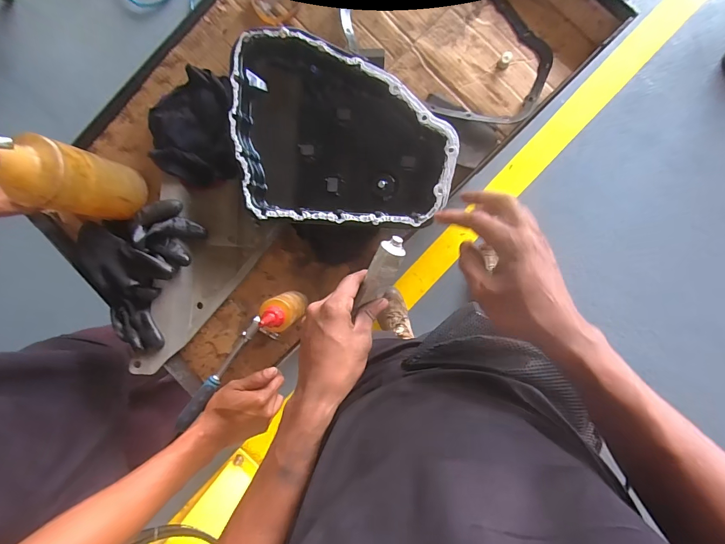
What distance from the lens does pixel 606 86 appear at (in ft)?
4.174

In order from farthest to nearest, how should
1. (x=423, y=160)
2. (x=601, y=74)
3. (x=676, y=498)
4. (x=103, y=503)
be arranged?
1. (x=601, y=74)
2. (x=423, y=160)
3. (x=103, y=503)
4. (x=676, y=498)

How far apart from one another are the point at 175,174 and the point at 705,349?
1990 mm

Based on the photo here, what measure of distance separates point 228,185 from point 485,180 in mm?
1002

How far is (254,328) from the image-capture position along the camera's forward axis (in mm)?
559

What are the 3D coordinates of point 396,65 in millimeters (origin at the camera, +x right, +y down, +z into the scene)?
(50, -307, 555)

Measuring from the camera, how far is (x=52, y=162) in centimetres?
44.8

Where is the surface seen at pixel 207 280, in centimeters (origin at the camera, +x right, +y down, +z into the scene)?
(-24.2, 1.4, 58.2)

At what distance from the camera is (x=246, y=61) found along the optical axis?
0.531 meters

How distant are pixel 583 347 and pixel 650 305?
5.356 ft

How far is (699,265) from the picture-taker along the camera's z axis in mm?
1470

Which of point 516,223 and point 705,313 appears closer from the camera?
point 516,223

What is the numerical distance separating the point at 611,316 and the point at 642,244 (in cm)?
33.2

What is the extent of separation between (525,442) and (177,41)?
70.0cm

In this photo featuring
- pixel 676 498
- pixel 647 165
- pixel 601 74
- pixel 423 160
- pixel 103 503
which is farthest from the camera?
pixel 647 165

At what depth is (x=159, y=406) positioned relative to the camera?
733 millimetres

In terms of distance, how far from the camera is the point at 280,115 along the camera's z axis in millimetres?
555

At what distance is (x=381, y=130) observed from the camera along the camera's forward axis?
540 mm

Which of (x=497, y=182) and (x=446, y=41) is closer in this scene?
(x=446, y=41)

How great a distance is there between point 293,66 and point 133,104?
0.882 feet

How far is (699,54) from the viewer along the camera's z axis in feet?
4.099

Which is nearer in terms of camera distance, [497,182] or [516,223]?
[516,223]

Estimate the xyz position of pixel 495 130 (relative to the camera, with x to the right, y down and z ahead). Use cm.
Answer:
(19.1, -20.3, 53.6)
